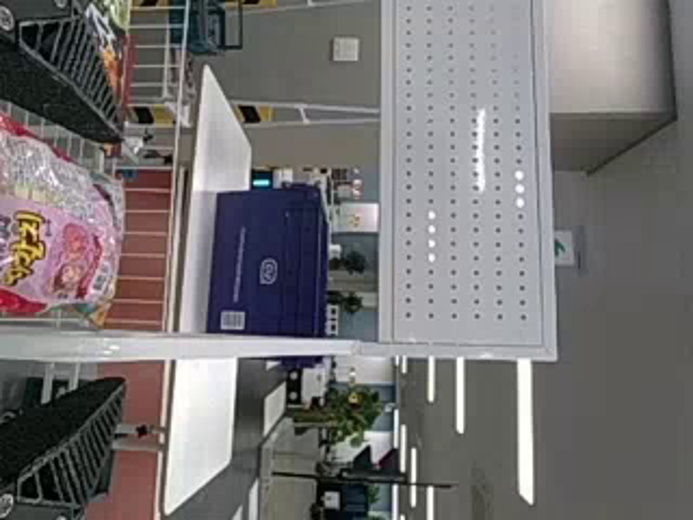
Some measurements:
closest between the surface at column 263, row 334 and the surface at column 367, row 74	the surface at column 263, row 334
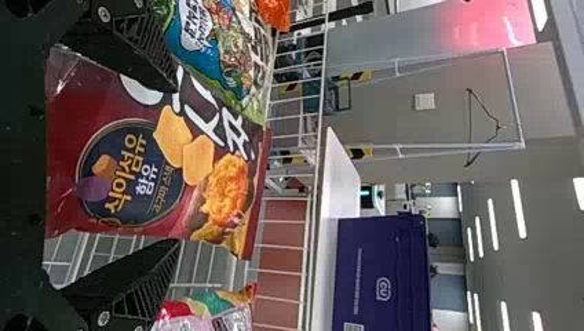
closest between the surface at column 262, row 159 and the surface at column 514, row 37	the surface at column 262, row 159
